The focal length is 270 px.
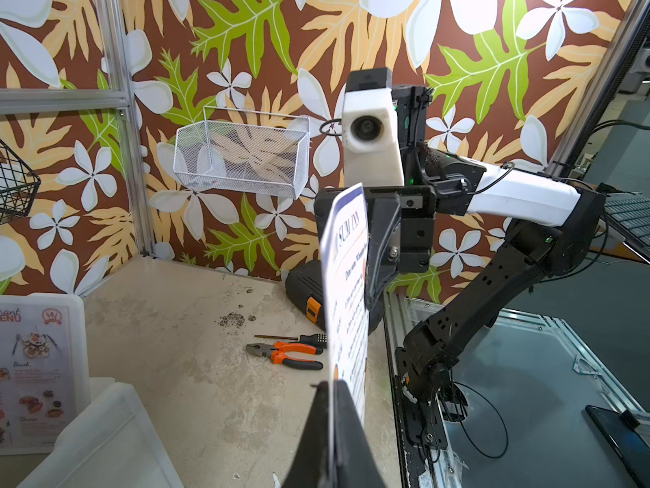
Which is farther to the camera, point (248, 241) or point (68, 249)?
point (248, 241)

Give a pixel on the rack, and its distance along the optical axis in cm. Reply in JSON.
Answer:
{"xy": [114, 426], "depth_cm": 27.2}

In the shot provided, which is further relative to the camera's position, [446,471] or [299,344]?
[299,344]

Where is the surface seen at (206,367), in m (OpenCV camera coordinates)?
(-0.230, 0.225, 0.542)

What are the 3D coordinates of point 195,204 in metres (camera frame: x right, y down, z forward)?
(-0.368, -0.106, 0.787)

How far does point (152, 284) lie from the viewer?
0.71 m

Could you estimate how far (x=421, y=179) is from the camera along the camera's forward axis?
0.30 meters

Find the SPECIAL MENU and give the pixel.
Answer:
[4, 371]

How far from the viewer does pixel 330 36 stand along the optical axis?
563 mm

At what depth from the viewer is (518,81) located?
0.55 meters

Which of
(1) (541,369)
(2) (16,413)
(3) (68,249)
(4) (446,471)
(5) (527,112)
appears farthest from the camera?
(1) (541,369)

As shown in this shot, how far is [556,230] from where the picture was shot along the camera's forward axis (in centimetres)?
37.5

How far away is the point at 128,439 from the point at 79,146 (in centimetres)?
59.1

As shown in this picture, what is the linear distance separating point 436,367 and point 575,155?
0.52m

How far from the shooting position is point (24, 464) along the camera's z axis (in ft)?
1.26

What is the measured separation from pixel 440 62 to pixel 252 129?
0.44m

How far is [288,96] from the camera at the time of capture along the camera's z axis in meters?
0.62

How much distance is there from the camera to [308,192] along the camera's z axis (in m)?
0.72

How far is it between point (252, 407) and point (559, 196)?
56.7 cm
